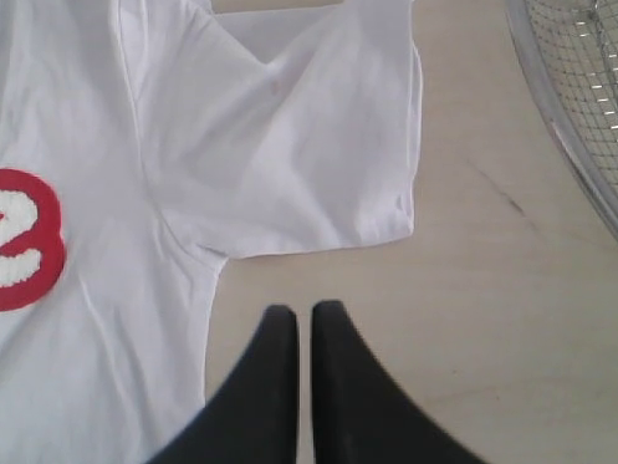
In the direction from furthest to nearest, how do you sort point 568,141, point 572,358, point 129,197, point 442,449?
point 129,197 > point 572,358 > point 568,141 > point 442,449

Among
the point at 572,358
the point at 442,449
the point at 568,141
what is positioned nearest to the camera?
the point at 442,449

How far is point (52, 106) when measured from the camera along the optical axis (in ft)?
1.056

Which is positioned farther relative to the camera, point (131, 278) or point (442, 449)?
point (131, 278)

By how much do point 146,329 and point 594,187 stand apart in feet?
0.631

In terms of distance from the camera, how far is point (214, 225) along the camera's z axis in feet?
0.935

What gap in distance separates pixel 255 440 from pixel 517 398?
0.632 ft

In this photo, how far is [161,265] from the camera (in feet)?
0.942

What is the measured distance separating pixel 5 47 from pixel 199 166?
0.149 metres

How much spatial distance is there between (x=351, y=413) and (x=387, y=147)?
19.7 cm

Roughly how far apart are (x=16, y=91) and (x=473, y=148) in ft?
0.796

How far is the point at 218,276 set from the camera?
0.285m

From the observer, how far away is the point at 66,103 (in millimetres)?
320

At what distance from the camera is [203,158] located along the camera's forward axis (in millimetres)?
291

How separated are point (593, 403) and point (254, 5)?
249 millimetres

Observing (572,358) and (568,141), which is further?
(572,358)

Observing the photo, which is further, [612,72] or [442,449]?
[612,72]

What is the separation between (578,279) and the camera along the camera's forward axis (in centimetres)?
25.0

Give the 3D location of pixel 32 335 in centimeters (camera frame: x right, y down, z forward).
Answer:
(-12.6, 4.7, 28.7)

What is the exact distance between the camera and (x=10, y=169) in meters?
0.312

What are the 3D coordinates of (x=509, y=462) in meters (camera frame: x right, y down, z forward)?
(0.074, 0.085, 0.238)

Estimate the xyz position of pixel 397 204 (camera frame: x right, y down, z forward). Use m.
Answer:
(0.039, -0.012, 0.269)

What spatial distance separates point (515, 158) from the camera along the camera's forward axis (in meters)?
0.270
